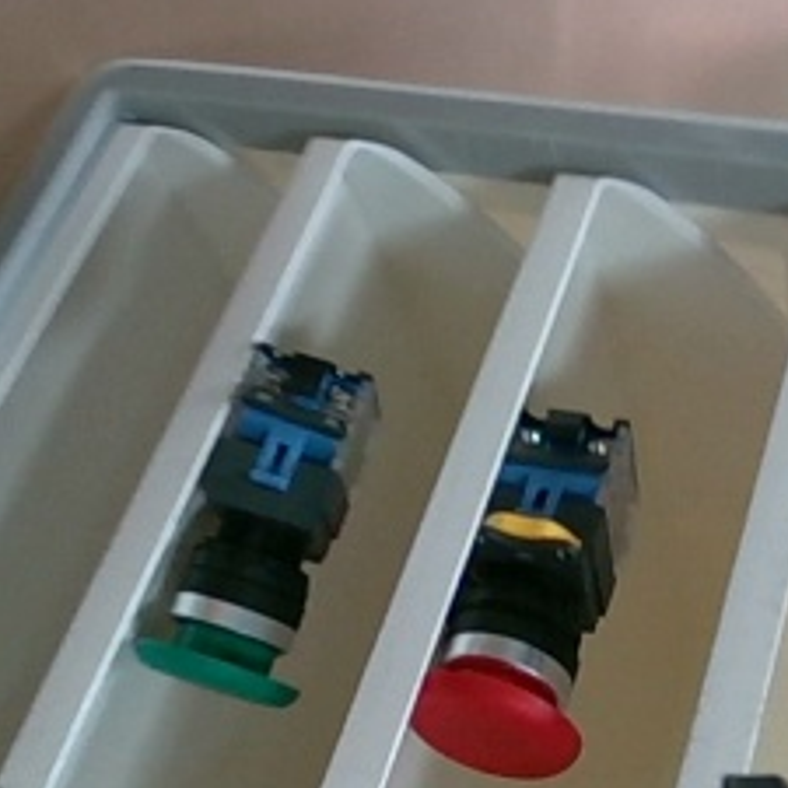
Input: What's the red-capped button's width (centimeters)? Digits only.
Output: 3.4
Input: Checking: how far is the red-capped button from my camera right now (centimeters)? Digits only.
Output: 27.6
